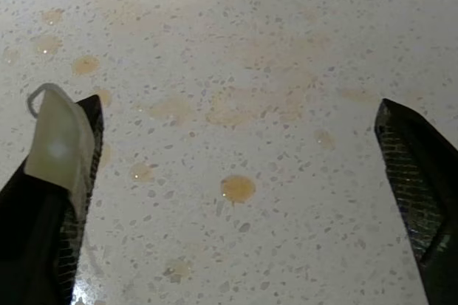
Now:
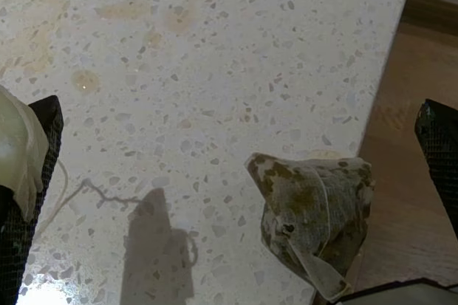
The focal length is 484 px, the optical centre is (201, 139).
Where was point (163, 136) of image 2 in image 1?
[377, 196]
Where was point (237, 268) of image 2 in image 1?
out of view
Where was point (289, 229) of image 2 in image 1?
out of view
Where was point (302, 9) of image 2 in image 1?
out of view
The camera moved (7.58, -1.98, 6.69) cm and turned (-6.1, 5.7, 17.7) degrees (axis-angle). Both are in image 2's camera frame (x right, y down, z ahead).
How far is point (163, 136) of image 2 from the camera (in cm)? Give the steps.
Same point in image 1: (377, 196)
Lens distortion: small
Without the rotation = (377, 196) rotated by (6.1, -5.7, -17.7) degrees = (326, 97)
Shift in x = 326 - 163 = 163 px
Pixels from centre = 326 - 201 = 125 px
Depth = (focal length * move right - pixels from centre * move ahead) / shift = (484 * 7.58 - 125 * 6.69) / 163 = (3668.72 - 836.25) / 163 = 2832.47 / 163 = 17.4 cm
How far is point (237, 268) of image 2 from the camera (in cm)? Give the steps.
Same point in image 1: out of view, so can't triangulate
Depth: about 15.1 cm
